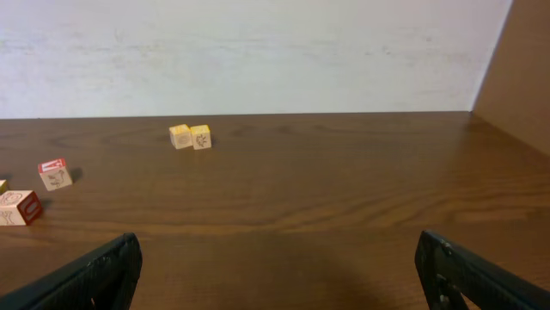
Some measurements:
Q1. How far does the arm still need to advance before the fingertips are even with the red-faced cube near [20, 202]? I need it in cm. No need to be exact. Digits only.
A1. 19

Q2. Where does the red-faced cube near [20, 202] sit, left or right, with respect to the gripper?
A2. left

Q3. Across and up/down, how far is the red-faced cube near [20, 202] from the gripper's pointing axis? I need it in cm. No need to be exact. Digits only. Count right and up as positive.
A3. -28, -11

